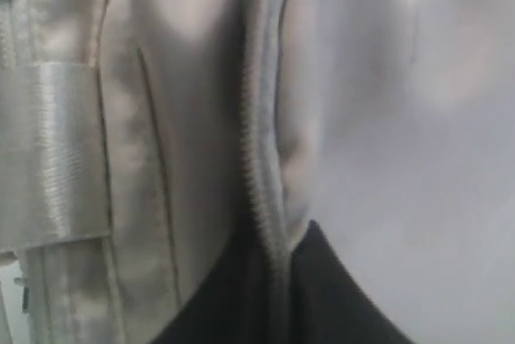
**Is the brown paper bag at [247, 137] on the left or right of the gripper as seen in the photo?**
not visible

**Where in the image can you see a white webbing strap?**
[19, 160]

